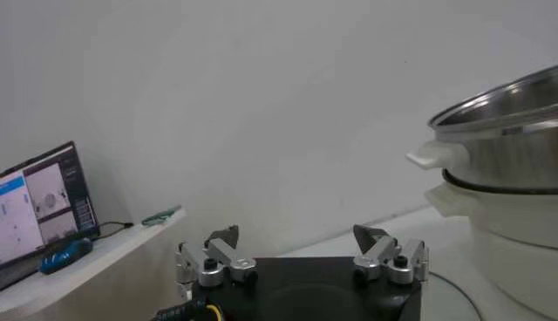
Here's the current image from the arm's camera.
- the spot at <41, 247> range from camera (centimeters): 72.1
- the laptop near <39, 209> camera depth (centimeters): 72.4
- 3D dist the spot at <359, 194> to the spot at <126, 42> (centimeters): 68.3
